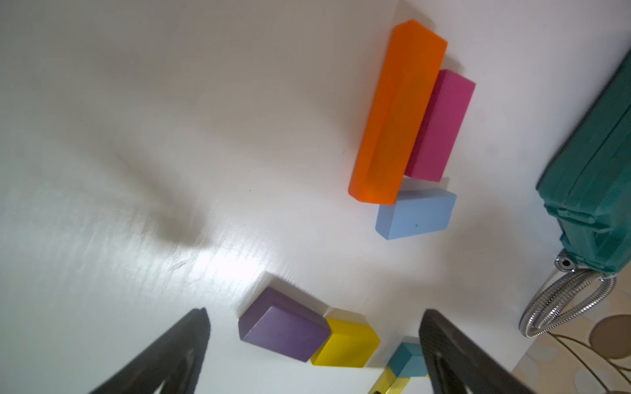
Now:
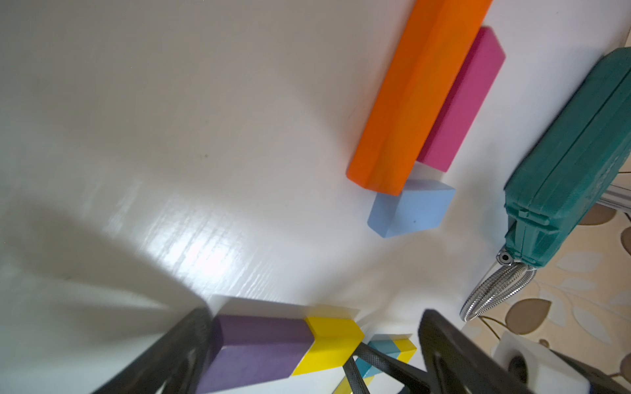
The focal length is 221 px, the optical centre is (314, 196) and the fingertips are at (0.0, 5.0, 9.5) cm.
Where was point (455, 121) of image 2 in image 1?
[436, 141]
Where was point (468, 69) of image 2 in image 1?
[437, 103]
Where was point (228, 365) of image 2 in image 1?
[270, 326]
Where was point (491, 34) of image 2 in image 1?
[452, 74]
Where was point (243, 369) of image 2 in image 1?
[279, 334]
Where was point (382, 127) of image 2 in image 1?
[368, 156]
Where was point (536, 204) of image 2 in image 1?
[572, 201]
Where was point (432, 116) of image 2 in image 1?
[410, 142]
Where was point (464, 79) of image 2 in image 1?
[434, 111]
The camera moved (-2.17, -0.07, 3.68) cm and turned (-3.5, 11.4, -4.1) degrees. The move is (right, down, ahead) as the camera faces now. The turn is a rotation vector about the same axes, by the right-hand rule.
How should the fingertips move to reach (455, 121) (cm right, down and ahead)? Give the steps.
In image 1: (436, 141)
Lens distortion: small
With the camera's turn undone = (436, 141) rotated by (3.5, -11.4, 4.1) degrees = (389, 139)
Parallax in x = 389 - 455 = -66 px
Pixels from centre = 389 - 314 = 75 px
Depth = (focal length * move right - pixels from centre * move ahead) / parallax = (221 * (-2.17) - 75 * 3.68) / (-66) = (-479.57 - 276) / (-66) = -755.57 / (-66) = 11.4 cm
Right of the camera ≈ 7.3 cm
Down from the camera ≈ -3.7 cm
Offset = (right, down, depth) - fingertips = (7.3, -3.7, 11.4) - (0.0, 5.0, 9.5) = (7.3, -8.7, 1.9) cm
Is that point where the fingertips would close? no
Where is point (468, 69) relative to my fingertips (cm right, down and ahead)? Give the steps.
In image 1: (437, 103)
Lens distortion: small
With the camera's turn undone = (437, 103) rotated by (3.5, -11.4, 4.1) degrees = (393, 103)
Parallax in x = 393 - 468 = -75 px
Pixels from centre = 393 - 314 = 79 px
Depth = (focal length * move right - pixels from centre * move ahead) / parallax = (221 * (-2.17) - 79 * 3.68) / (-75) = (-479.57 - 290.72) / (-75) = -770.29 / (-75) = 10.3 cm
Right of the camera ≈ 7.2 cm
Down from the camera ≈ -5.6 cm
Offset = (right, down, depth) - fingertips = (7.2, -5.6, 10.3) - (0.0, 5.0, 9.5) = (7.2, -10.6, 0.8) cm
Is that point where the fingertips would close? no
